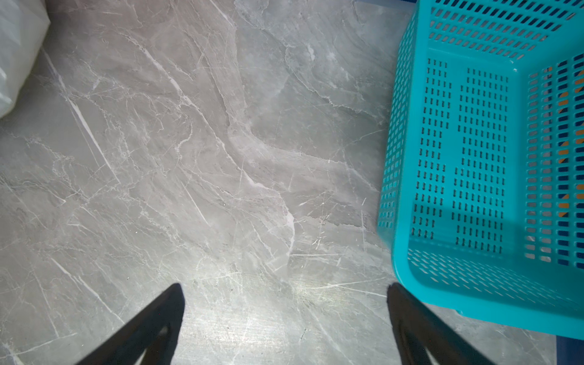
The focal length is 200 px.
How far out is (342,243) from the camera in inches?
10.96

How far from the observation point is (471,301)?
0.173 metres

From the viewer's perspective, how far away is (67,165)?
0.272 metres

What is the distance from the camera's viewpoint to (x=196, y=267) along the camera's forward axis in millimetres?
265

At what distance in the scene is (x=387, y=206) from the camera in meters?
0.244

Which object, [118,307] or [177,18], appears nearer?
[118,307]

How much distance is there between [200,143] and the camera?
0.940ft

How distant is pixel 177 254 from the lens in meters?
0.265

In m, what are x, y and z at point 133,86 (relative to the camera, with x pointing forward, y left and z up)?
(0.291, 0.217, 0.123)

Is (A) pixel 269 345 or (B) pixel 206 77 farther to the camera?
(B) pixel 206 77

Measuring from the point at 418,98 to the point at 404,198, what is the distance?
9.0cm

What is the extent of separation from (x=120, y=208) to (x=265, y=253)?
19.9 centimetres

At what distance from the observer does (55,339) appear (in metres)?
0.245

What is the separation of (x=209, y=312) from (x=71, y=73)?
361 millimetres

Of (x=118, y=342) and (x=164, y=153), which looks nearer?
(x=118, y=342)

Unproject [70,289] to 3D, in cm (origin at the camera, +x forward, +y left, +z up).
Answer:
(25.3, 26.6, -12.8)

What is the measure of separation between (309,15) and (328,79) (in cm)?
10.5
